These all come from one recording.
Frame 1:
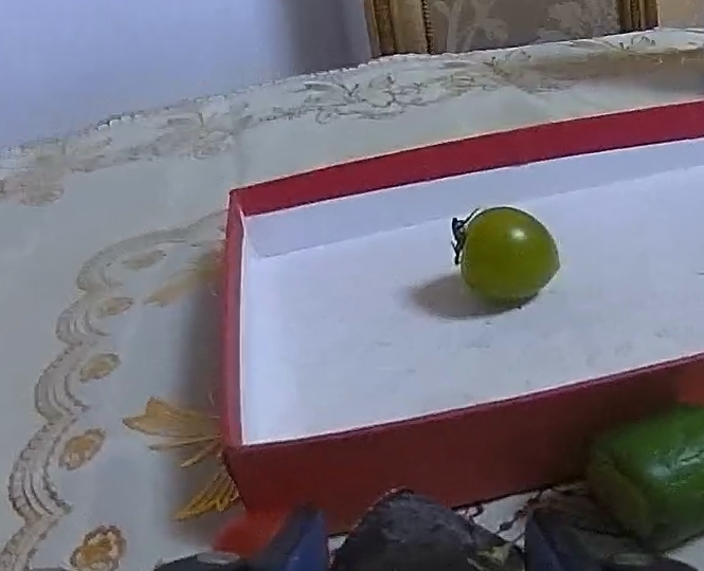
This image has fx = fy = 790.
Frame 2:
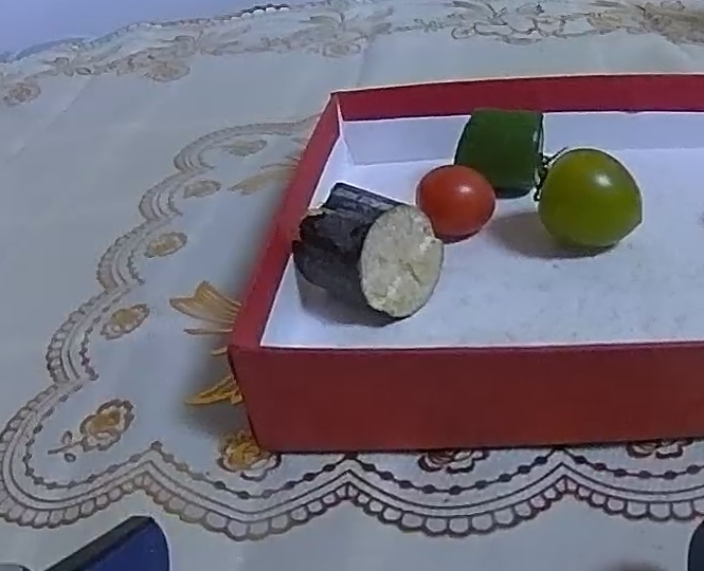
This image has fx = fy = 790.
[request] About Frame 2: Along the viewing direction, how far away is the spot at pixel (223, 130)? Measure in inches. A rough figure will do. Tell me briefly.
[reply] 16 inches from the camera.
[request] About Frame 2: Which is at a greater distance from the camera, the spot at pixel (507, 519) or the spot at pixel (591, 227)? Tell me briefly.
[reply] That would be the spot at pixel (591, 227).
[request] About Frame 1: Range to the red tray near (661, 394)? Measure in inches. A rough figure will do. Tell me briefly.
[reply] It's roughly 7 inches from the lens.
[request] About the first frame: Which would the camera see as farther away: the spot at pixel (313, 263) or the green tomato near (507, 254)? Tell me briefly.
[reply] The spot at pixel (313, 263), by depth.
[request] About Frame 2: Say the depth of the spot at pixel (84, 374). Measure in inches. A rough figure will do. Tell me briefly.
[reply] Maybe 10 inches.
